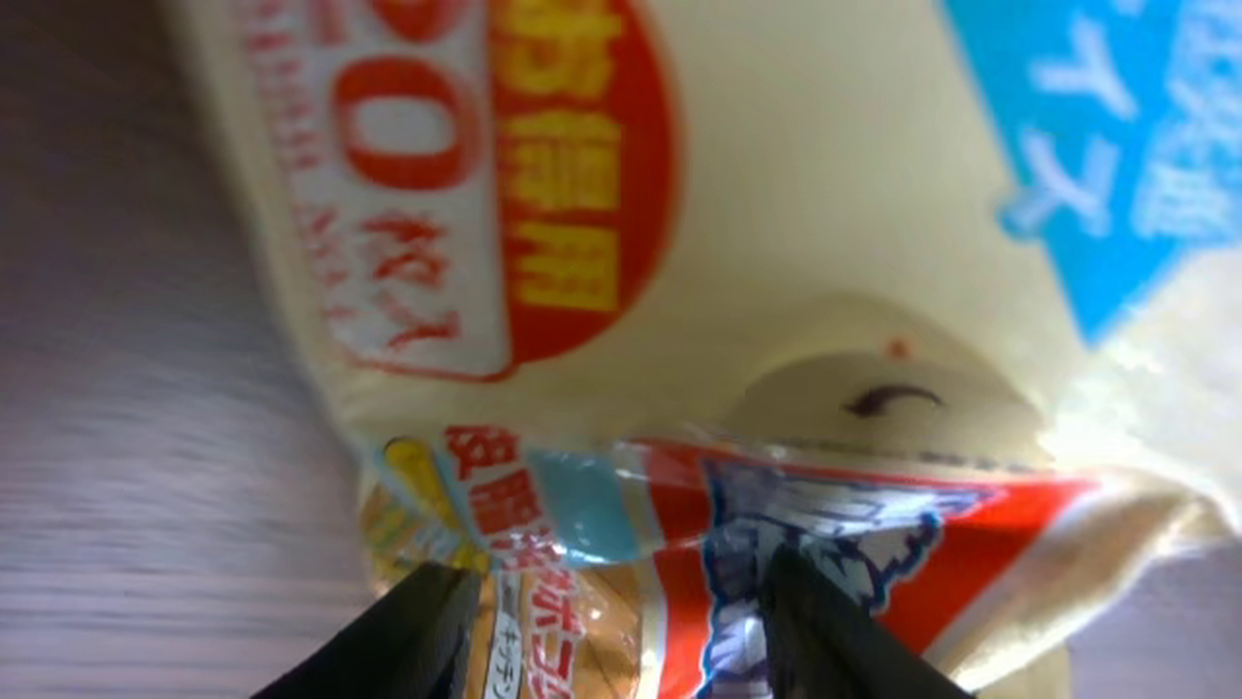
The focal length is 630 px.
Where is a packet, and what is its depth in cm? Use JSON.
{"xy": [684, 323], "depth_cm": 9.3}
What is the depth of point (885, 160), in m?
0.081
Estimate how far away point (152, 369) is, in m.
0.103
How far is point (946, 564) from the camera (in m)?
0.098
